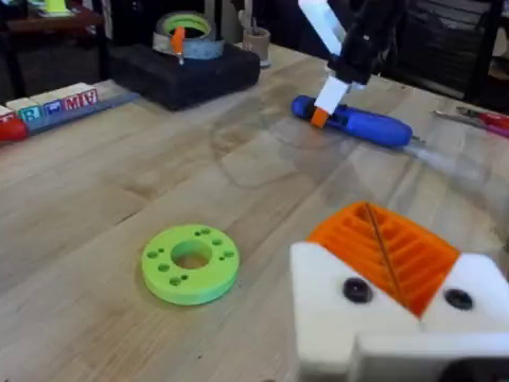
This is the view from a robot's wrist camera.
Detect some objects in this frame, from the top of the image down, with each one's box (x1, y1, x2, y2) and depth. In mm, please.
1. tape roll: [153, 12, 224, 59], 667 mm
2. brown cup: [243, 28, 270, 68], 838 mm
3. black case: [110, 44, 260, 110], 608 mm
4. blue electric screwdriver: [292, 94, 416, 149], 611 mm
5. green plastic disc: [141, 225, 240, 306], 367 mm

